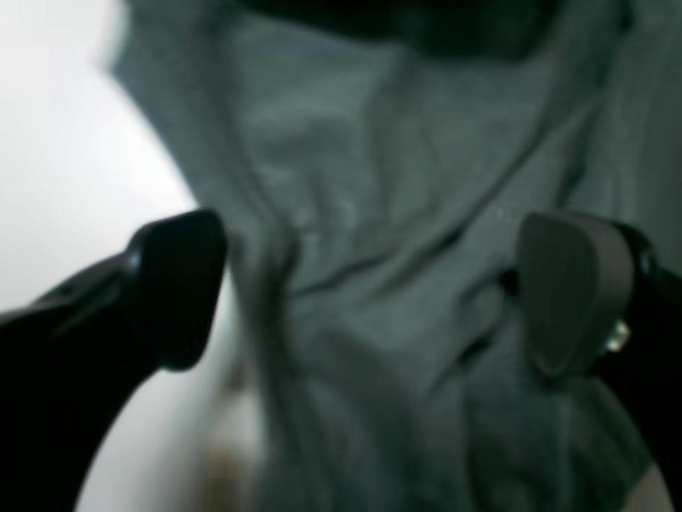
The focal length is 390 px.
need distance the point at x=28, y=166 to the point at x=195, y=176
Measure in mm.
It's about 69 mm.
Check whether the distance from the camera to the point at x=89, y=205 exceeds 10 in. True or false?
False
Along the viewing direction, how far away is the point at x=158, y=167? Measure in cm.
About 14.0 cm.
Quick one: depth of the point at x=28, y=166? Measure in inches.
That's 5.7 in.
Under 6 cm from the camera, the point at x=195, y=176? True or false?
False
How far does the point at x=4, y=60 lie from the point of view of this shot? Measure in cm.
Somewhere near 15.0 cm.
